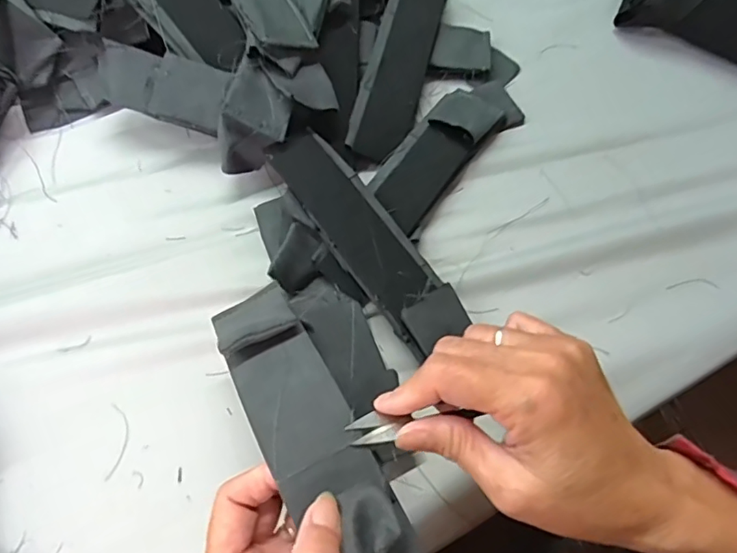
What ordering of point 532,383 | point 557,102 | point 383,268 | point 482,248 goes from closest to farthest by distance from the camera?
point 532,383
point 383,268
point 482,248
point 557,102

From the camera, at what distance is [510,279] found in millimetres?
391

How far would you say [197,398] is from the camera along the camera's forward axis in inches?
13.98

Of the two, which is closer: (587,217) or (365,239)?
(365,239)

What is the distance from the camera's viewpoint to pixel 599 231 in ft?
1.32

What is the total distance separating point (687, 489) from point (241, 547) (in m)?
0.20

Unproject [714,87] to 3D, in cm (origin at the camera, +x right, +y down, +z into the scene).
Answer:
(27.7, -15.2, 44.2)

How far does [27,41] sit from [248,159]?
20.2 centimetres

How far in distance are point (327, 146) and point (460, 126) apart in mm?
102

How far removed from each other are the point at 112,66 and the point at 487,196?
0.30 meters

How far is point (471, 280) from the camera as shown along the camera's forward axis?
0.39 m

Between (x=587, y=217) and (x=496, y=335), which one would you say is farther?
(x=587, y=217)

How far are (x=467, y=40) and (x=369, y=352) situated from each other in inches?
11.00

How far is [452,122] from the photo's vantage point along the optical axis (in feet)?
1.35

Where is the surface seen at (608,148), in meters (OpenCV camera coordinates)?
(0.190, -0.101, 0.434)

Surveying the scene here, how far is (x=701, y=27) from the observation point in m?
0.46

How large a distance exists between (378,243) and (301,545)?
198mm

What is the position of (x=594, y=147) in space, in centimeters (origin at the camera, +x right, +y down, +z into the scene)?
(17.9, -10.2, 43.5)

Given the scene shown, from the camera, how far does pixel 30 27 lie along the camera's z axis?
16.36 inches

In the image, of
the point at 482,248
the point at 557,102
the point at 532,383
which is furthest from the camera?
the point at 557,102

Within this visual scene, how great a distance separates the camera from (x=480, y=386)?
230mm

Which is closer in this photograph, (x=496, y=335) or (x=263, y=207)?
(x=496, y=335)

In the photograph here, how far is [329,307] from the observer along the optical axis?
0.37m
